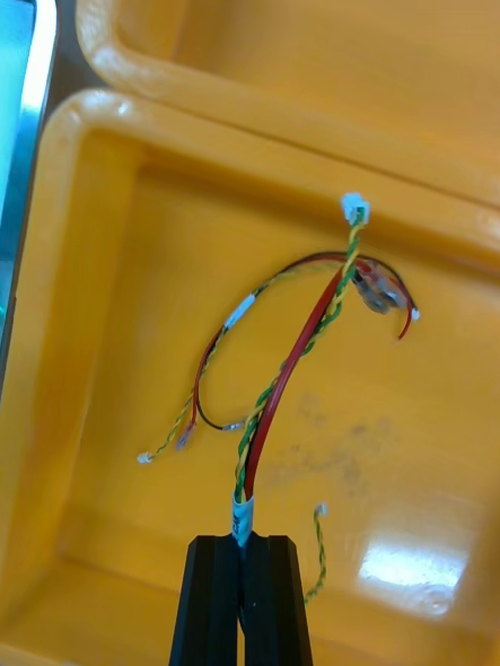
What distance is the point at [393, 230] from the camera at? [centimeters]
about 20.2 cm
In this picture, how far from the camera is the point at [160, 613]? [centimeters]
about 28.9 cm
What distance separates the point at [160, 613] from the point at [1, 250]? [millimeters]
about 249 mm
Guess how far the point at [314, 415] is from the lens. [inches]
about 10.5 in
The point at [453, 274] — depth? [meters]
about 0.242 m
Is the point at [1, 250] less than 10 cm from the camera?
no
